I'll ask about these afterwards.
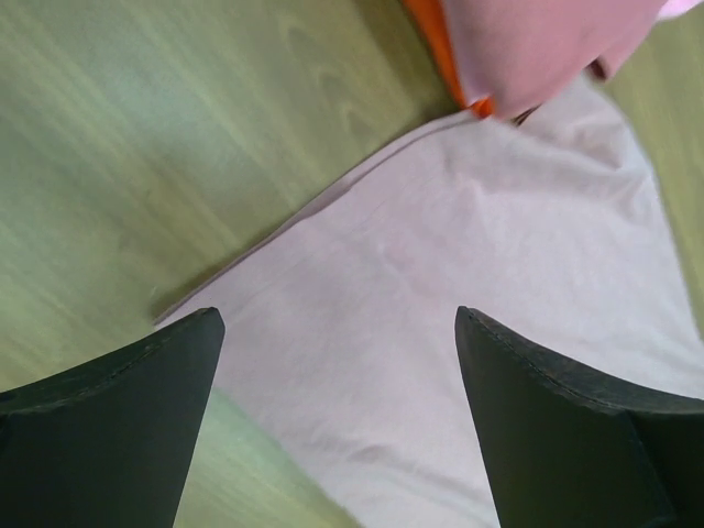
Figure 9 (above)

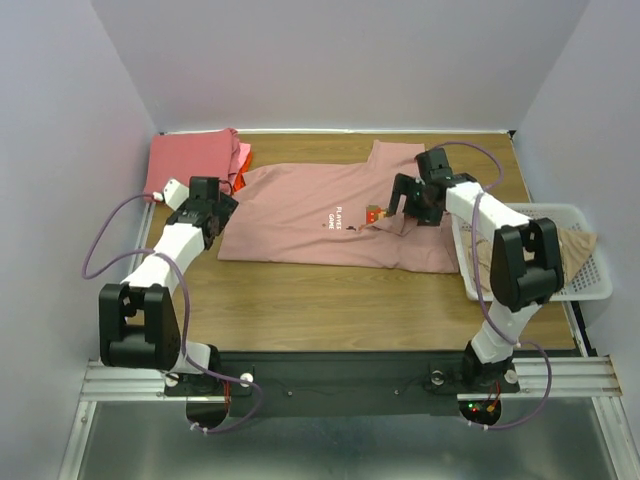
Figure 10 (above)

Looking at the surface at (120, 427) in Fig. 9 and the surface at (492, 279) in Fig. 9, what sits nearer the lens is the surface at (120, 427) in Fig. 9.
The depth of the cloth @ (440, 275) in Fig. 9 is 28.0 centimeters.
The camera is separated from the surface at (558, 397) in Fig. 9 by 7.8 centimeters.
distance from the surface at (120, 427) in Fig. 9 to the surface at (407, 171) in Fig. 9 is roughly 20.6 centimeters
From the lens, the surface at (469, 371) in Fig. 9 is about 13.8 centimeters away.
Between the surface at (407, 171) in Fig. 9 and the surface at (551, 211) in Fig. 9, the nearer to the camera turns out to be the surface at (407, 171) in Fig. 9.
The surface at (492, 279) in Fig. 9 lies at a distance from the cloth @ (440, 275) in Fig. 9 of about 4.4 centimeters.
